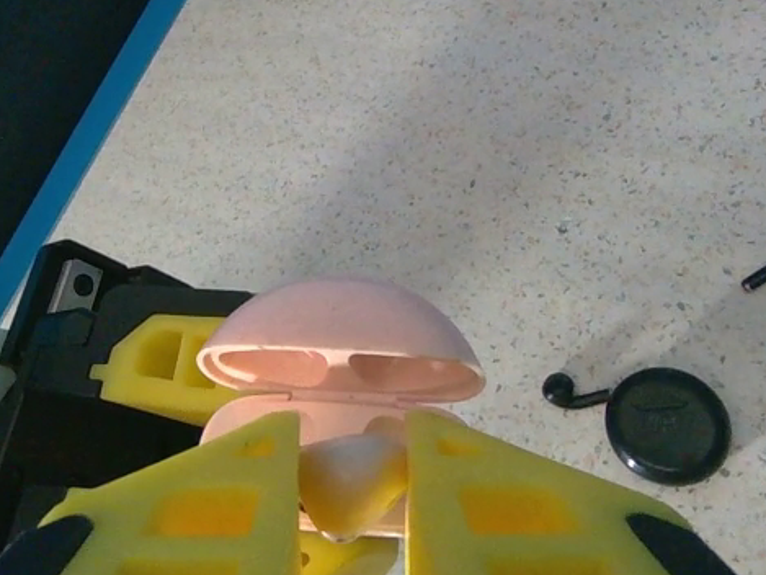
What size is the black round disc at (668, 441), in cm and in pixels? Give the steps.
Actual size ~ 4.8 cm
Edges: (668, 368), (668, 484)
Apparent size = 484 - 368 = 116 px
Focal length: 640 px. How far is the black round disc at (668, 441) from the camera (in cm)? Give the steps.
Distance = focal length * actual size / apparent size = 640 * 4.8 / 116 = 26.5 cm
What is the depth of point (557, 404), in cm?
30.7
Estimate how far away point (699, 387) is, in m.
0.270
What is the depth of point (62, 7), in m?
0.656
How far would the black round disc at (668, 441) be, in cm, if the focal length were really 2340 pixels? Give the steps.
Distance = focal length * actual size / apparent size = 2340 * 4.8 / 116 = 96.8 cm
